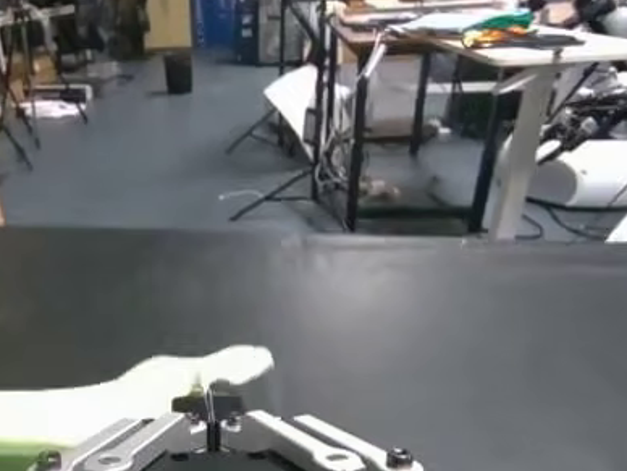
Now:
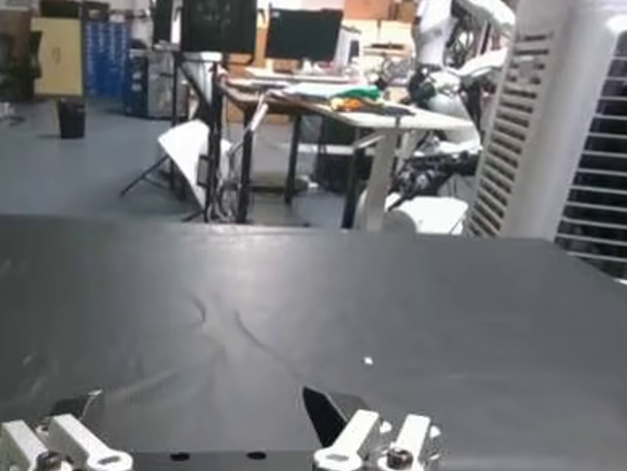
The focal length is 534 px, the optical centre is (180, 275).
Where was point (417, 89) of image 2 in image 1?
[588, 5]
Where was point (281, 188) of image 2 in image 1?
[406, 137]
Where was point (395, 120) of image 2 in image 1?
[553, 54]
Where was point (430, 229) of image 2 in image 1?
[599, 180]
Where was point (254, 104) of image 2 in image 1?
[370, 45]
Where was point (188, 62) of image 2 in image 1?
[297, 1]
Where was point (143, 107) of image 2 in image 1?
[253, 54]
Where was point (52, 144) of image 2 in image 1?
[159, 101]
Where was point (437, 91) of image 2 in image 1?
[617, 4]
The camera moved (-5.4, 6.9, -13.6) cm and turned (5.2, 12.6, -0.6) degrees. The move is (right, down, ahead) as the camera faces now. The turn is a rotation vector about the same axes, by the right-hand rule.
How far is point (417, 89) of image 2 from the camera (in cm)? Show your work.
In image 1: (588, 5)
Lens distortion: small
Corrected for the turn = (588, 5) rotated by (-5.2, -12.6, 0.6) degrees = (418, 95)
Shift in y = 95 - 89 = 6 px, too small to triangulate
Depth ≈ 233.3 cm
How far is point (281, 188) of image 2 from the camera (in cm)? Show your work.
In image 1: (406, 137)
Lens distortion: small
Corrected for the turn = (406, 137) rotated by (-5.2, -12.6, 0.6) degrees = (276, 196)
Shift in y = 196 - 188 = 8 px, too small to triangulate
Depth ≈ 368.1 cm
